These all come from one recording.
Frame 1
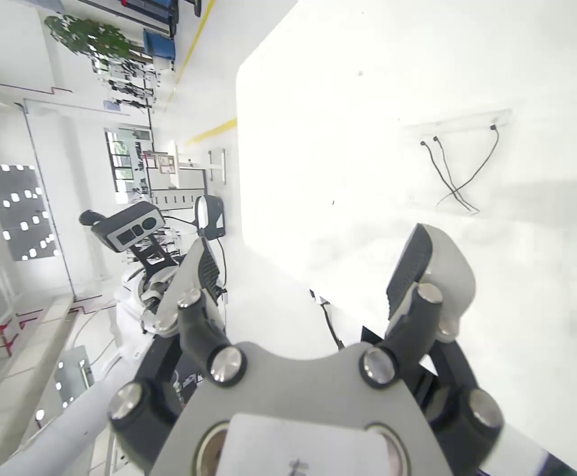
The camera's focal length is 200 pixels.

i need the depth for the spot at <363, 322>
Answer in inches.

14 in

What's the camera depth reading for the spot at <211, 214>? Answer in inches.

112 in

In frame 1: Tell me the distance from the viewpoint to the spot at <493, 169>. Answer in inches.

8 in

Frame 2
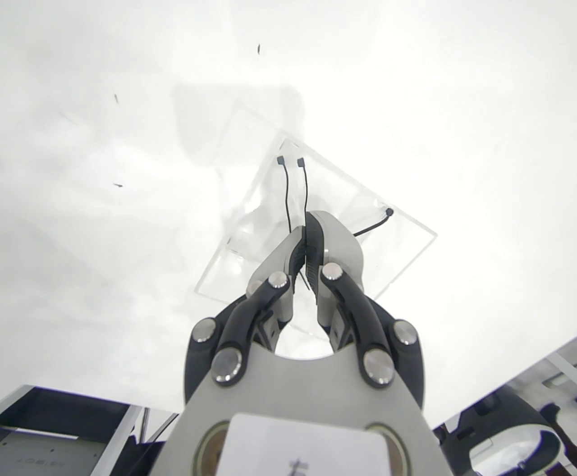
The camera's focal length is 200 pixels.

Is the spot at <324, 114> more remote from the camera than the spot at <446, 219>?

no

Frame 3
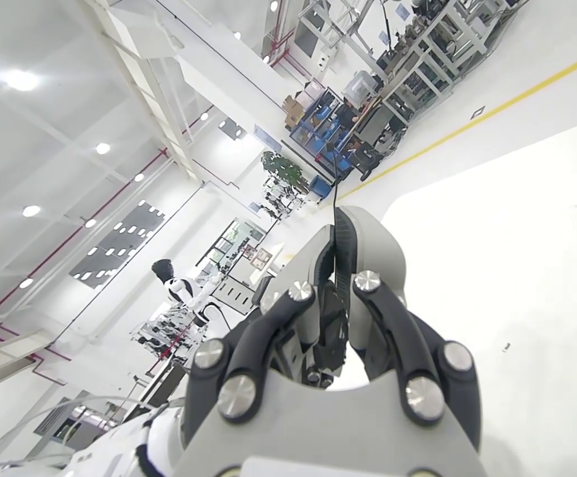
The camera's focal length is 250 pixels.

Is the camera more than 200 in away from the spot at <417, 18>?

no

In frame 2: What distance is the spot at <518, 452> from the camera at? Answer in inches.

48 in

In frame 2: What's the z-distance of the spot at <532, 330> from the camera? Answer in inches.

8 in

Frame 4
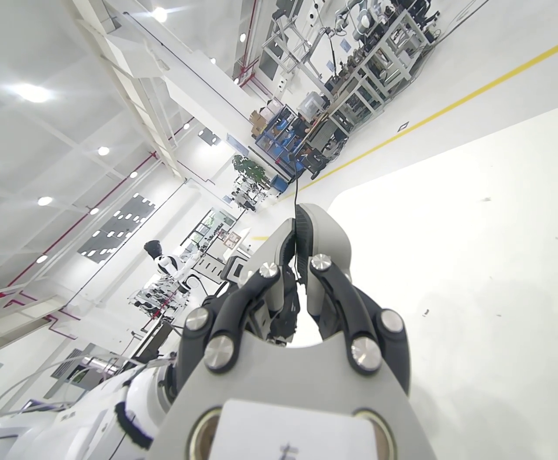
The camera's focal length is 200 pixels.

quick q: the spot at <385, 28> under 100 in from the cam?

no

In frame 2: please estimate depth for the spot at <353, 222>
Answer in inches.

6 in

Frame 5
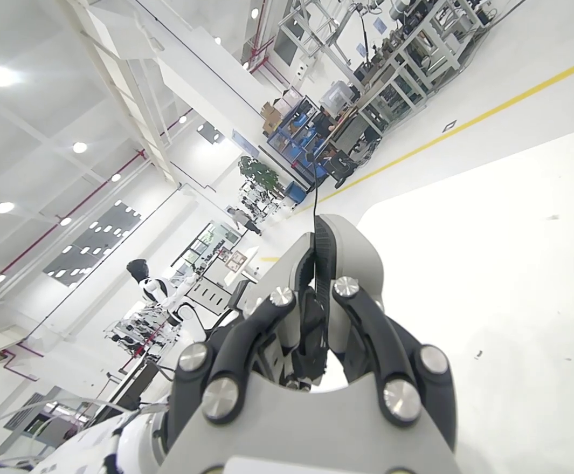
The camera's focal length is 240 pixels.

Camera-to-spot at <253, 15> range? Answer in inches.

232 in

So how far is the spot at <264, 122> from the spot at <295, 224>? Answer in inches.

86 in

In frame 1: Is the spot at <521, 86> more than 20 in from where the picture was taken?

no

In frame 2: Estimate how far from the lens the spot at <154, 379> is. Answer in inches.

8 in

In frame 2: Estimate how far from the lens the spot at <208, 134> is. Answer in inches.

4 in

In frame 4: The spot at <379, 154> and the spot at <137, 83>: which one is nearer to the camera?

the spot at <379, 154>

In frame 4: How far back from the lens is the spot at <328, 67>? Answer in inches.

170 in

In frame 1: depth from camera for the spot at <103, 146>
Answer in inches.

195 in

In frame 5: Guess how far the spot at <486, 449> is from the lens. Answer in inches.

8 in

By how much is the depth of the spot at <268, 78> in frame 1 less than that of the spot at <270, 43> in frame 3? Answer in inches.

228 in

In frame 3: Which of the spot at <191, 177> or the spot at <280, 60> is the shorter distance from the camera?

the spot at <280, 60>

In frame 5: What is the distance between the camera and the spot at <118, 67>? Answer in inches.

182 in

